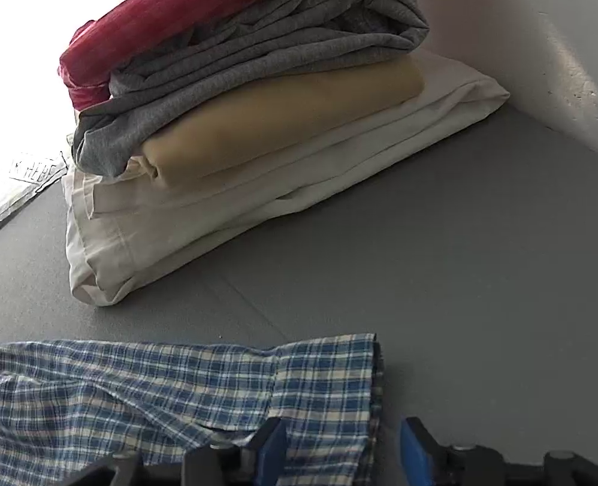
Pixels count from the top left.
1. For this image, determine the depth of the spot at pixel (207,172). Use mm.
Approx. 237 mm.
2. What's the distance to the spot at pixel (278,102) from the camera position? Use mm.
Approx. 242 mm.
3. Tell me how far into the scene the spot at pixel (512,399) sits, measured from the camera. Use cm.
Approx. 15.9 cm.
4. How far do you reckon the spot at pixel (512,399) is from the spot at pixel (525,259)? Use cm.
Approx. 8.3 cm.
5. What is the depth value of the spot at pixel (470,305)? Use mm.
Approx. 201 mm.
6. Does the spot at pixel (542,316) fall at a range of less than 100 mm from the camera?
Nope.
